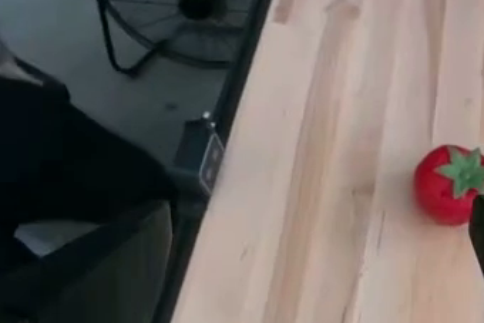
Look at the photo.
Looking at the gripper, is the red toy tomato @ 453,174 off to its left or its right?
right
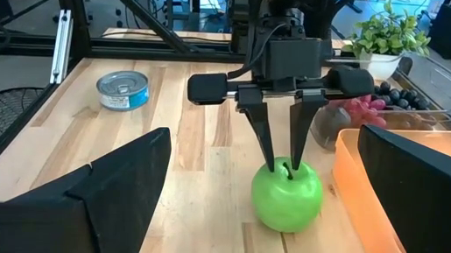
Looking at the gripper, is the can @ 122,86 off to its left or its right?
left
